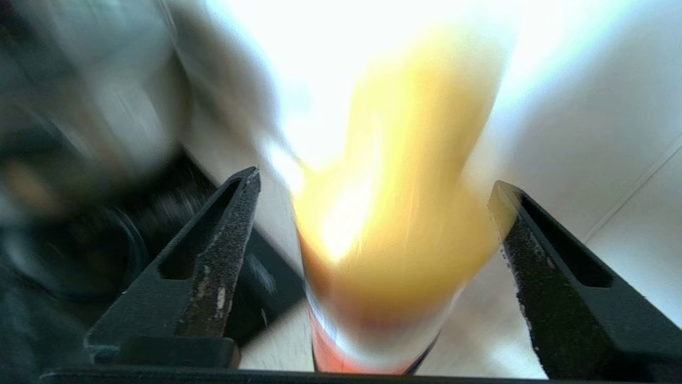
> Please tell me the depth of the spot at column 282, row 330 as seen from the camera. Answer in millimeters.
203 mm.
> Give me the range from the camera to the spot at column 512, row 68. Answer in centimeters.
14.3 cm.
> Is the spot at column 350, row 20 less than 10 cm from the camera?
No.
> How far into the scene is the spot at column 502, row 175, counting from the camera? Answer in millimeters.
170 mm.
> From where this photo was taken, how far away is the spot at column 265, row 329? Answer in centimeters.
20.4 cm.
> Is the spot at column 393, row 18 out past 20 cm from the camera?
No.
